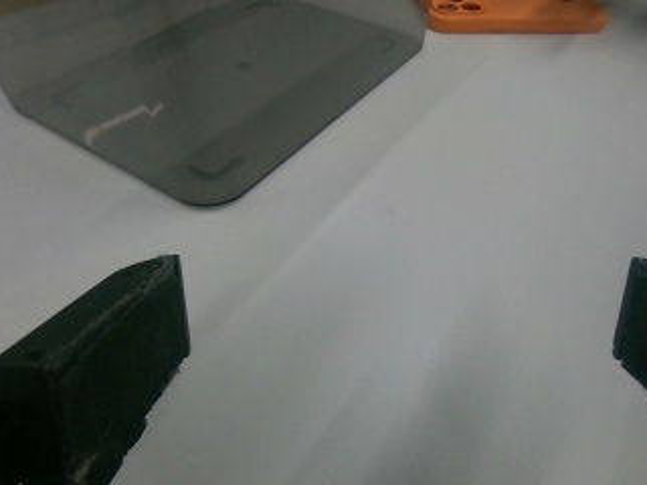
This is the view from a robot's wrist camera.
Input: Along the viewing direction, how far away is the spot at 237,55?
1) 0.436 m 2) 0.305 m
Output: 2
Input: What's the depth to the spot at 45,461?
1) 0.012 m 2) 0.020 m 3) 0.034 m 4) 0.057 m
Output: 4
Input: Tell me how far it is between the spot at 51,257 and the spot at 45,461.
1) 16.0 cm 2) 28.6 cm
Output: 1
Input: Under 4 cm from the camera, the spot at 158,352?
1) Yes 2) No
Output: 2
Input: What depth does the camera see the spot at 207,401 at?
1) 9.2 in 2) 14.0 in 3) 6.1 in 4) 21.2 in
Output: 3
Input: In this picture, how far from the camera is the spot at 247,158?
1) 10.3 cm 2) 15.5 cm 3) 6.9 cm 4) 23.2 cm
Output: 4
